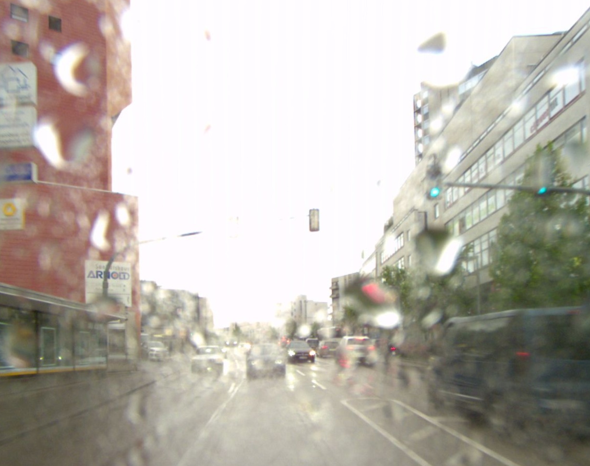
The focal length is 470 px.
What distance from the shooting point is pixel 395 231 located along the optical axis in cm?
7638

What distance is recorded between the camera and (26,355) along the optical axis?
49.1 ft

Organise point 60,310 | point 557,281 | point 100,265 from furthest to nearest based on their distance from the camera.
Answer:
1. point 100,265
2. point 557,281
3. point 60,310

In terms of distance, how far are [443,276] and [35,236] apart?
1318 inches

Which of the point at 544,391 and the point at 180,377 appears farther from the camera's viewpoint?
the point at 180,377

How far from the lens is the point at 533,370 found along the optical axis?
590cm

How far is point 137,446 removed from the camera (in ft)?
23.4

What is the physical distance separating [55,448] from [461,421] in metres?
7.31

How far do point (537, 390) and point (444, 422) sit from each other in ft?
10.8

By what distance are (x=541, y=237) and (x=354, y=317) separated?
52.1m

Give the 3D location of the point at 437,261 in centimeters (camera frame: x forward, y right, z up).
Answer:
(4552, 1308, -293)

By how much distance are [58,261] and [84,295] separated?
2.64 m

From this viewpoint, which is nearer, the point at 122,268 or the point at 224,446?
the point at 224,446

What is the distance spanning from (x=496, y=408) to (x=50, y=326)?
1469 cm

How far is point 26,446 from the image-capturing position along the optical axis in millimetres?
7173

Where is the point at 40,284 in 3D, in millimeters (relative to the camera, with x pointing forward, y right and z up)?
(28635, -15857, -3157)

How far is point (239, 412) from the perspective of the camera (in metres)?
10.4

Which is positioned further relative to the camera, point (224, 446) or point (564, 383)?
point (224, 446)

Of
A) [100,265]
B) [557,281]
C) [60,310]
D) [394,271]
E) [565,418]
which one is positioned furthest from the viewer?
[394,271]

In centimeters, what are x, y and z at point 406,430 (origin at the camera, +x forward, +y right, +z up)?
(792, 196, -343)

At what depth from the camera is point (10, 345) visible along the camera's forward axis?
41.2ft

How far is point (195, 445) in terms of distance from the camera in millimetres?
7063

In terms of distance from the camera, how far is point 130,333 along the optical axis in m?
31.0
